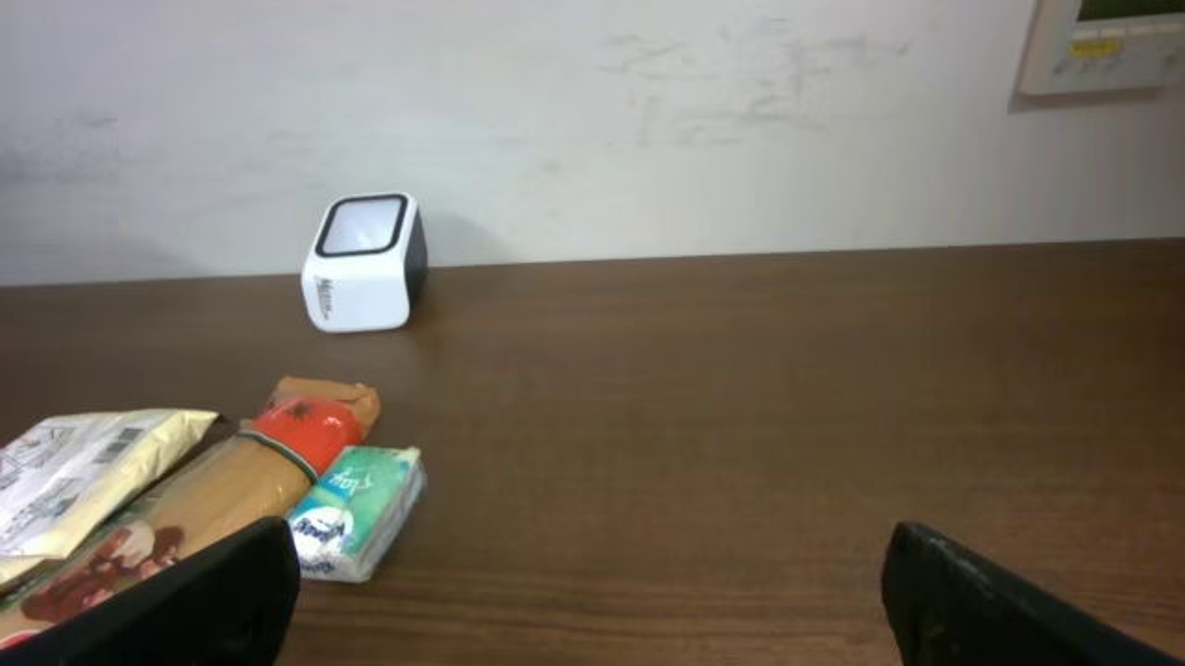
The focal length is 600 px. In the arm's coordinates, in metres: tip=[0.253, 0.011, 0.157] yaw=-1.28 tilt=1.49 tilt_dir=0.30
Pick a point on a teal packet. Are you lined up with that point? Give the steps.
Teal packet: pixel (347, 518)
Where the gripper would land if lowered straight down: below the image
Gap right in the image ≈ -0.134 m
Gap up in the image ≈ 0.148 m
Image right, in the arm's axes = (cos(yaw), sin(yaw)) = (cos(-1.28), sin(-1.28)) = (0.287, -0.958)
Image up, in the arm's axes = (-sin(yaw), cos(yaw)) = (0.958, 0.287)
Move = gap right * image right + gap up * image up = -0.134 * (0.287, -0.958) + 0.148 * (0.958, 0.287) = (0.103, 0.171) m
Goal = tip + move = (0.253, 0.011) + (0.103, 0.171) = (0.356, 0.182) m
Length of the move = sqrt(0.103^2 + 0.171^2) = 0.200 m
Lined up (within 0.02 m)? 0.200 >= 0.02, so no
